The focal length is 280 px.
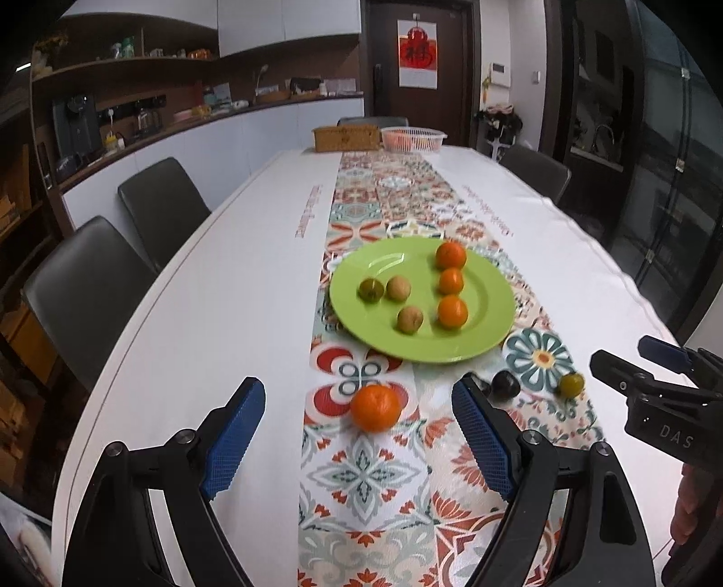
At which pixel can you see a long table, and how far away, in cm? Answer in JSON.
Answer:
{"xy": [227, 294], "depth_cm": 35.2}

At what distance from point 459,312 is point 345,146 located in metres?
0.942

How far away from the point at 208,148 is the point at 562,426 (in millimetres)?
1754

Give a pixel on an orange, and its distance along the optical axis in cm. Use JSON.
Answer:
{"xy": [376, 407], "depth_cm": 19.7}

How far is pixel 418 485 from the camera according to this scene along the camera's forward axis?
177mm

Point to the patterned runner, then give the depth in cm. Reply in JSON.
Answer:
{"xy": [365, 474], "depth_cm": 18.7}

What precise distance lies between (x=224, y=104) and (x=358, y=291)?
7.667 ft

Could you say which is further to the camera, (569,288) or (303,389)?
(569,288)

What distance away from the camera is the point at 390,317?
0.989ft

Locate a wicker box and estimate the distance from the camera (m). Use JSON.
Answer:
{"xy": [345, 137], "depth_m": 0.929}

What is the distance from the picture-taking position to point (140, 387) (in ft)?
0.783

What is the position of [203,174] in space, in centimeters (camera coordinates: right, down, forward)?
(-82.4, -70.1, 118.6)

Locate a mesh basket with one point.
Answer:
[413, 137]

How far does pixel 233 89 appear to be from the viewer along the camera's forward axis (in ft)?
5.133

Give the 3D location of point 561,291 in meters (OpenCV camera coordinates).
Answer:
(0.301, -0.024, 0.333)

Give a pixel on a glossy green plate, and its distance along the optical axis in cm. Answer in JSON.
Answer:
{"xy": [491, 325], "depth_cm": 27.2}

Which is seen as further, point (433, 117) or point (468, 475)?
point (433, 117)

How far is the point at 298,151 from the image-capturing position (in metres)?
1.050

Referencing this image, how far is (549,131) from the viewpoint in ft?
4.256

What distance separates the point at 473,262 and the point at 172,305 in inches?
17.07

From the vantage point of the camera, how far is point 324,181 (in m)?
0.682

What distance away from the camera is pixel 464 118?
191.7 cm

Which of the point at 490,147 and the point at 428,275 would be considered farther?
the point at 490,147
